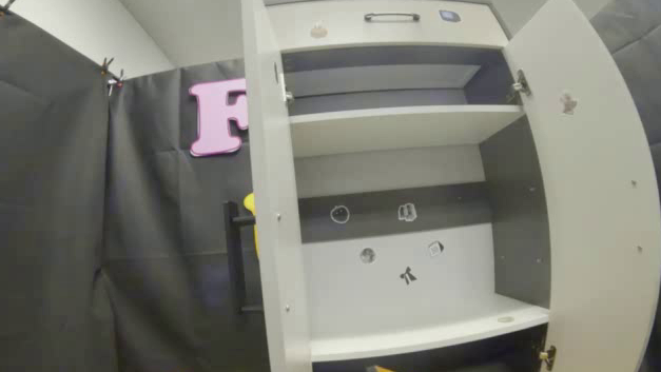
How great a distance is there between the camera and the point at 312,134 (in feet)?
0.67

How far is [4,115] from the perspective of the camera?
7.87 inches

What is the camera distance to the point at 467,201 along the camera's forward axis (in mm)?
250

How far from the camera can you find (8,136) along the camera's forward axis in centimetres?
20.6

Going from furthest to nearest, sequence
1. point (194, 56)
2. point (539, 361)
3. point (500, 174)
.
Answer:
point (194, 56)
point (500, 174)
point (539, 361)

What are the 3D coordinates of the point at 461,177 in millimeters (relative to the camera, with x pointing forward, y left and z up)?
(251, -103, 9)

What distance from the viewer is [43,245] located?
234mm

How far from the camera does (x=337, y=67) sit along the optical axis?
21.5cm

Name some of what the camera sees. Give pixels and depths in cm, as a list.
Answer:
- shoe cabinet [404,174]: 24.8 cm

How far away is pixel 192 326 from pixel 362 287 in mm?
183

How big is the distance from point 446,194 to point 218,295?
0.762 ft

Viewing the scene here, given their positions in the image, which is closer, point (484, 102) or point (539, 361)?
point (539, 361)

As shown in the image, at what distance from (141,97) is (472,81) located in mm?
335

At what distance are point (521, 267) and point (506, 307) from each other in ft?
0.11

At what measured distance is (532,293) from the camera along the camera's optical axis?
0.19 metres

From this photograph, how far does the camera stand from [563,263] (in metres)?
0.16

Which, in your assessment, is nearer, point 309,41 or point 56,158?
point 309,41

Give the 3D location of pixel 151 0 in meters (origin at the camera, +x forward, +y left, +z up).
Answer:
(0.561, 0.366, 0.480)
